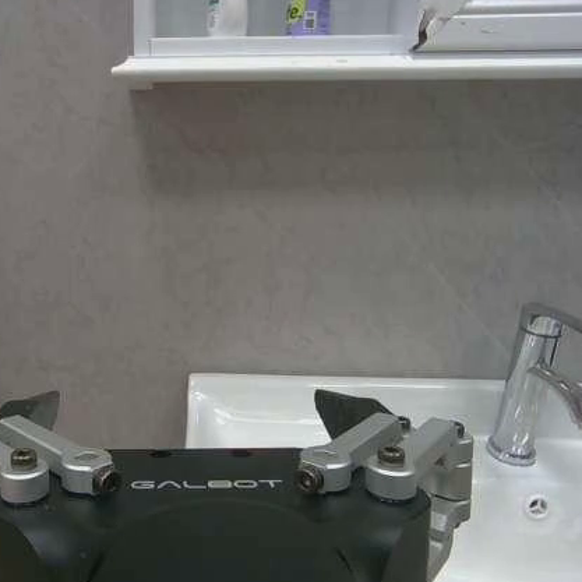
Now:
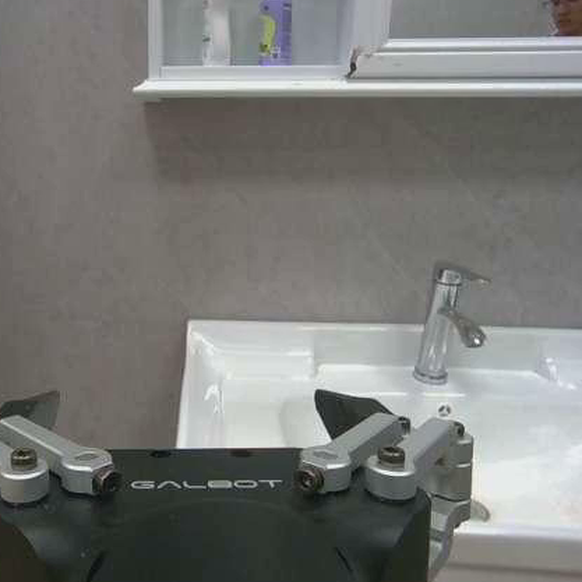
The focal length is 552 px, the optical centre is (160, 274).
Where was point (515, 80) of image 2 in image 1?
out of view
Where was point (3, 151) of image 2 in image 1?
out of view
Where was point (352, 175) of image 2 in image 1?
[407, 186]
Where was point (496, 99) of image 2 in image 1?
out of view
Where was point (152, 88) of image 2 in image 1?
[139, 68]
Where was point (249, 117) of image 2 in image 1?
[270, 110]
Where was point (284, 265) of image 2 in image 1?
[314, 304]
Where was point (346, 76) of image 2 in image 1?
[412, 49]
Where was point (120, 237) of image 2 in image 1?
[102, 267]
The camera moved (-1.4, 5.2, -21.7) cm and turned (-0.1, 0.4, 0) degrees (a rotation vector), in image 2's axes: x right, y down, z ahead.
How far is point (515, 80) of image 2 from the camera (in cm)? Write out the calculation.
In image 1: out of view, so can't triangulate
Depth ≈ 73.6 cm
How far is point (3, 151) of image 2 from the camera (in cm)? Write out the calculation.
In image 1: out of view, so can't triangulate
Depth ≈ 92.2 cm
